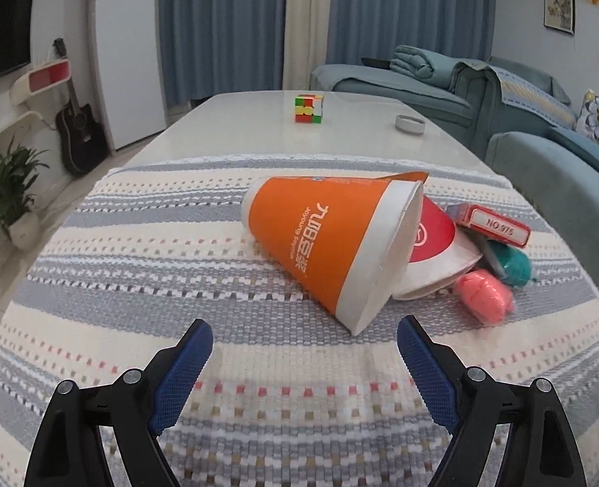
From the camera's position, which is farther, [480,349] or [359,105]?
[359,105]

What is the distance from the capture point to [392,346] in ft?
0.51

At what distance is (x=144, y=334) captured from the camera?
15.4 cm

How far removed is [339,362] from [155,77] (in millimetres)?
2034

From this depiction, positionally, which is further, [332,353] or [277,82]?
[277,82]

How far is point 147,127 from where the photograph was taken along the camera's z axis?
5.121 ft

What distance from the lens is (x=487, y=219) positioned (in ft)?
0.52

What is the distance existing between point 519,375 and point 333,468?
147 millimetres

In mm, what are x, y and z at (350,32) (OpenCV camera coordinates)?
(382, -1653, 1559)

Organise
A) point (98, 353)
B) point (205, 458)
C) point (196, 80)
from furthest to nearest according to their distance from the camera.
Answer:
point (196, 80) > point (98, 353) > point (205, 458)

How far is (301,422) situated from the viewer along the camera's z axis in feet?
0.39

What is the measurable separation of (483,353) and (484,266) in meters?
0.08

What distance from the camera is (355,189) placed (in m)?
0.15

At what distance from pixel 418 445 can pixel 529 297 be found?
179mm

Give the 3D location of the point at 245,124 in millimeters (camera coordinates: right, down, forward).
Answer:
(-116, -253, 515)

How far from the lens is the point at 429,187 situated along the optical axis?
0.32 metres

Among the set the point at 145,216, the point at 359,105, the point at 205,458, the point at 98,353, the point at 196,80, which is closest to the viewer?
the point at 205,458

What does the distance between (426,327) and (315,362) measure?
0.269 ft

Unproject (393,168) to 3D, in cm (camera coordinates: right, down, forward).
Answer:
(13.7, -10.9, 35.9)

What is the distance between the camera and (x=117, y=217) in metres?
0.26

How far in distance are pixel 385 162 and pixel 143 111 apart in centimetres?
184.7

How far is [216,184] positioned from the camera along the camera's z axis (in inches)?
12.05

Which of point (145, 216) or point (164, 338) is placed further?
point (145, 216)
